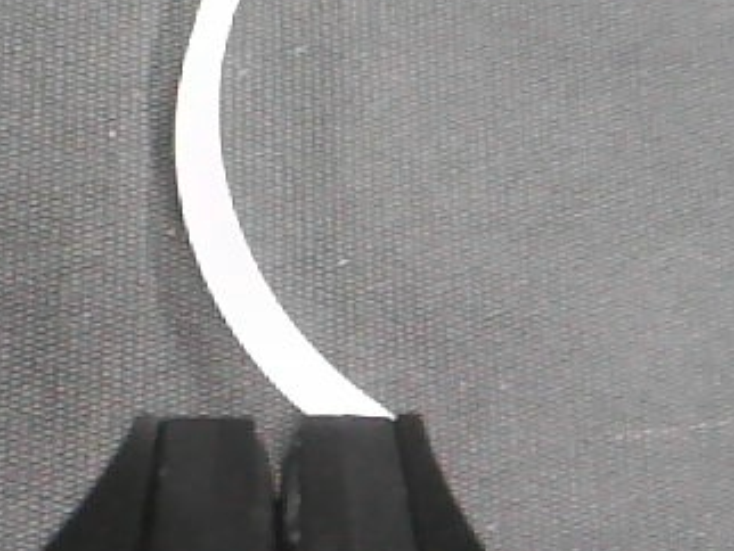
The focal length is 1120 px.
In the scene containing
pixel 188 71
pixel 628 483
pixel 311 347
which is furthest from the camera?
pixel 628 483

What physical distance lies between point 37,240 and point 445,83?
104 millimetres

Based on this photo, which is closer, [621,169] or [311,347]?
[311,347]

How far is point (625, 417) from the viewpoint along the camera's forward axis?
0.280 meters

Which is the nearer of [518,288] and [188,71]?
[188,71]

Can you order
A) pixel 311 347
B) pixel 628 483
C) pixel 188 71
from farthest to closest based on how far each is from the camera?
pixel 628 483 → pixel 311 347 → pixel 188 71

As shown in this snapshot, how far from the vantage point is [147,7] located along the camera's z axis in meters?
0.253

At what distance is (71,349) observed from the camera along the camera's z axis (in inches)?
9.60

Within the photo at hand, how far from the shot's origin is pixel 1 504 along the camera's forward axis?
0.238 meters

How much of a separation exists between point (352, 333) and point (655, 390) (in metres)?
0.077

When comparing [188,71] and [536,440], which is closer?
[188,71]

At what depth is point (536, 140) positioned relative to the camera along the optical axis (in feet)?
0.914

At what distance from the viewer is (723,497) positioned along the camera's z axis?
0.286 m

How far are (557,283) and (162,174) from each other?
0.324 feet

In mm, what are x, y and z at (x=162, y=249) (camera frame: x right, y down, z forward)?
(-46, -6, 251)

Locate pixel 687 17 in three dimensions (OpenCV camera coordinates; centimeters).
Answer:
(8.2, -6.7, 29.3)

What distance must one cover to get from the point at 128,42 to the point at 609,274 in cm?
12.9

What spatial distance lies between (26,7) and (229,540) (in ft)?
0.616

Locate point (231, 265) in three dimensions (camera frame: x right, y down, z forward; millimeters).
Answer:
(-29, -2, 240)

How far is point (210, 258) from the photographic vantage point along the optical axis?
0.788ft

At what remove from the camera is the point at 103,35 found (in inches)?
9.83

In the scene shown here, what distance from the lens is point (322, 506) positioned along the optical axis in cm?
9.2
